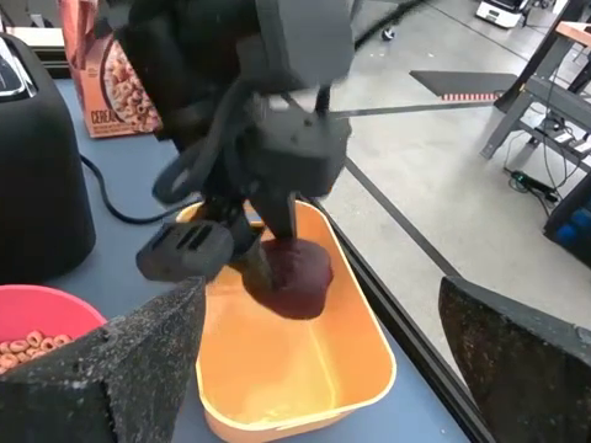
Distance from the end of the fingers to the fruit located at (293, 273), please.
Distance from the claw tips to the fruit located at (293, 273) is estimated at 20 centimetres.

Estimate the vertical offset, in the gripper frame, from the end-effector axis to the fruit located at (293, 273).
In the gripper's frame, the vertical correction needed to align with the fruit located at (293, 273) is 9 centimetres down.

